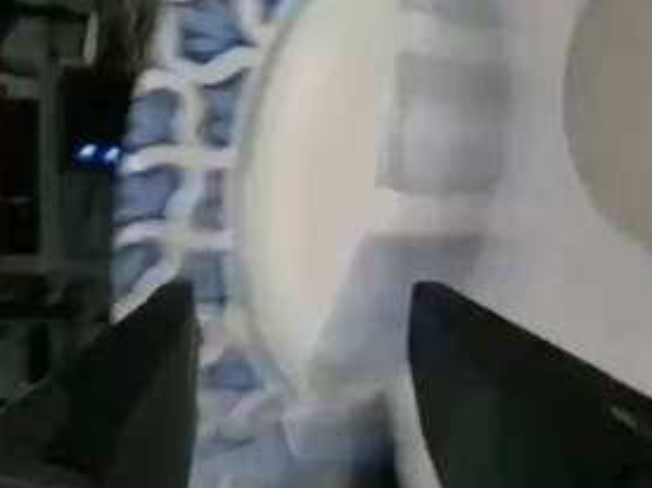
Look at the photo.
What's the distance to the point at x=529, y=145 from the camera position?
[1] 266 mm
[2] 502 mm
[3] 945 mm
[4] 141 mm
[2]

whether the point at x=404, y=463 is farther from the viewer than the point at x=96, y=387
[1] No
[2] Yes
[2]

The point at x=537, y=446 and the point at x=546, y=129: which is further from the camera?
[1] the point at x=537, y=446
[2] the point at x=546, y=129
[2]

Tell me if the point at x=551, y=157 is nearer to the camera than 300 mm.
[1] Yes
[2] No
[2]

If you measured straight from the point at x=617, y=264 to the point at x=96, y=387 with a ruler, what would you get?
[1] 84 mm
[2] 183 mm
[3] 38 mm
[4] 402 mm
[4]

Please tell me the depth of the point at x=617, y=264 as seen from the camera.
[1] 229 mm
[2] 121 mm
[3] 433 mm
[4] 64 mm
[3]

